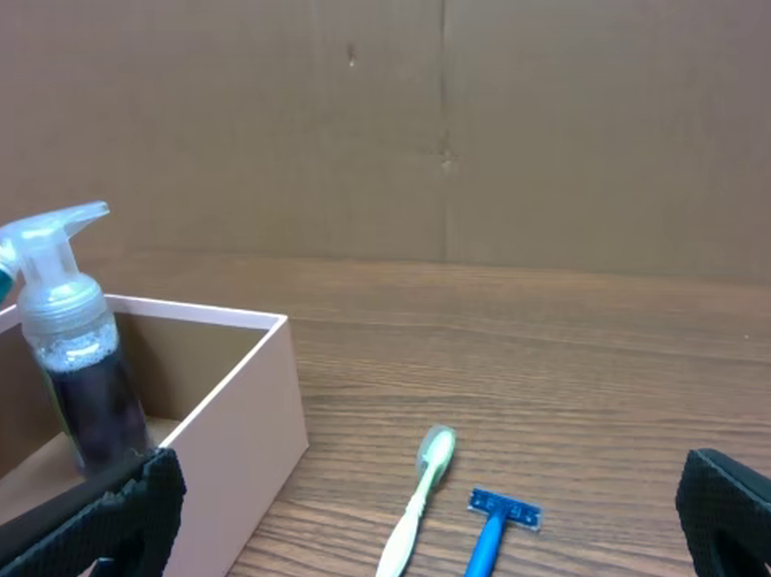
Input: do i go right to grab the blue razor @ [494, 505]? Reply YES or NO.
Output: YES
Input: do i go right to grab the bottle @ [70, 331]? Reply YES or NO.
Output: NO
Input: do i go right to grab the box @ [210, 355]? Reply YES or NO.
Output: NO
Input: Does the green toothbrush @ [439, 440] lie closer than 50 cm to the tips of the claw? Reply YES or NO.
Output: YES
Input: Depth to the box @ [210, 355], please. Measure in cm.
Output: 34.8 cm
